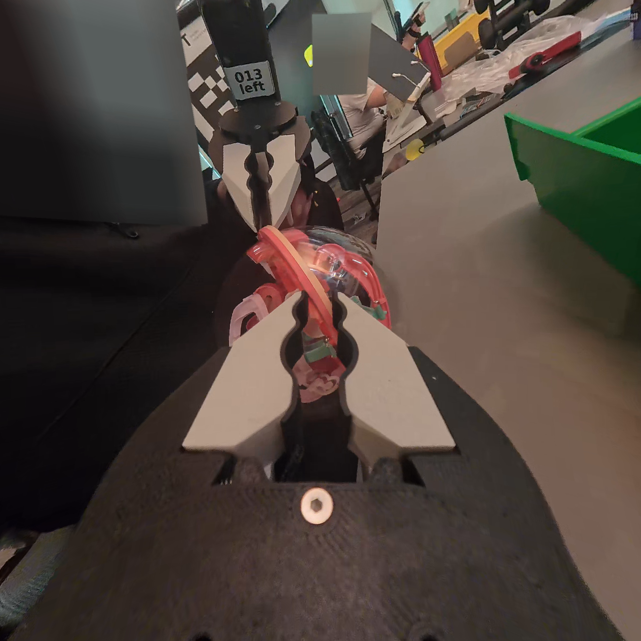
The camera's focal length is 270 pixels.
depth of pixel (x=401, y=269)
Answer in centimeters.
35.9 centimeters
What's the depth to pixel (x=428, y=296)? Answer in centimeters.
29.2 centimeters
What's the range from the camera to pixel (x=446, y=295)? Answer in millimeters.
276 millimeters
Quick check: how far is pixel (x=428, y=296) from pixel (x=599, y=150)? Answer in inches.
6.6 inches
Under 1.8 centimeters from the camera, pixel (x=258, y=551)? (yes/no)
no
